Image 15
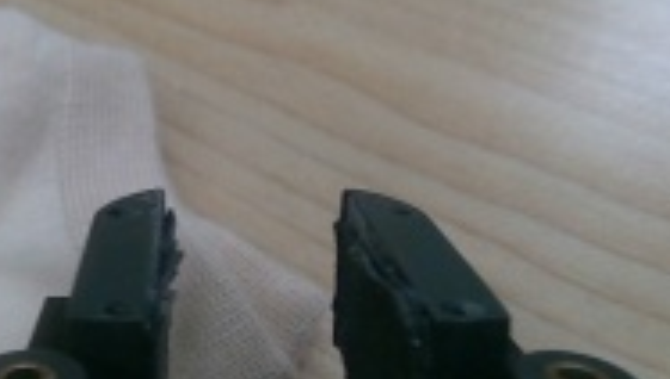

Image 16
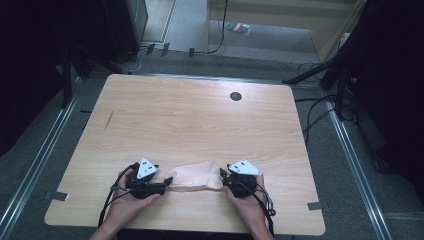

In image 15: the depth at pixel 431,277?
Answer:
~0.083 m.
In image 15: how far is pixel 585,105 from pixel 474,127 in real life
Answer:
~0.024 m.
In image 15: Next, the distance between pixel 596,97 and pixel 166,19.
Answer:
~0.090 m.
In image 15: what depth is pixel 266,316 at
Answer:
~0.111 m.
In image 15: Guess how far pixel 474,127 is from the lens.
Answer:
~0.160 m.
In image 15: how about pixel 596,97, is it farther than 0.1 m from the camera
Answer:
Yes.
